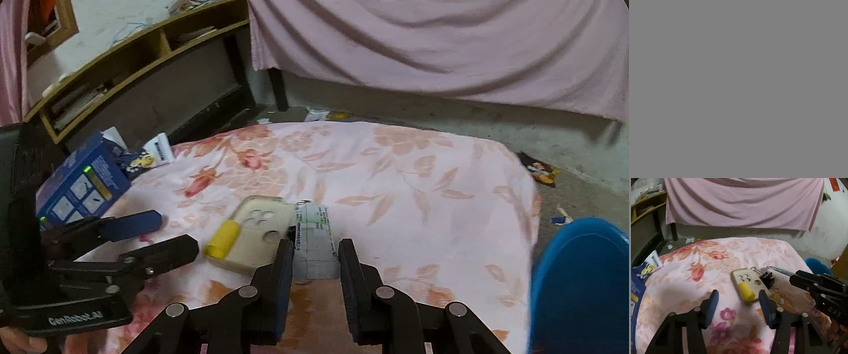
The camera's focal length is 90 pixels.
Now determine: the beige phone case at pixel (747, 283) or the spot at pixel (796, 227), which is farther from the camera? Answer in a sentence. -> The spot at pixel (796, 227), it's more distant.
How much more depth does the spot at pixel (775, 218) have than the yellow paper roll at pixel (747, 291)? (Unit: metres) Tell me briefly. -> Estimated 0.701 m.
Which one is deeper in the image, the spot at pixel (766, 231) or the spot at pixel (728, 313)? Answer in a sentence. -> The spot at pixel (766, 231) is farther.
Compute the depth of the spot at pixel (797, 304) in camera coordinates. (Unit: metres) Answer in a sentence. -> The depth is 0.126 m.
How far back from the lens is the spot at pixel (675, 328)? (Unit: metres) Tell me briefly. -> Maybe 0.045 m.
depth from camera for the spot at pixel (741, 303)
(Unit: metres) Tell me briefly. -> Maybe 0.123 m.
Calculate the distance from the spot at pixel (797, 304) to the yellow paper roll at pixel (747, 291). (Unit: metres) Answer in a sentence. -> It's about 0.098 m.
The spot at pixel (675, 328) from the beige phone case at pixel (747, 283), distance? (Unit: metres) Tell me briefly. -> Close to 0.116 m.
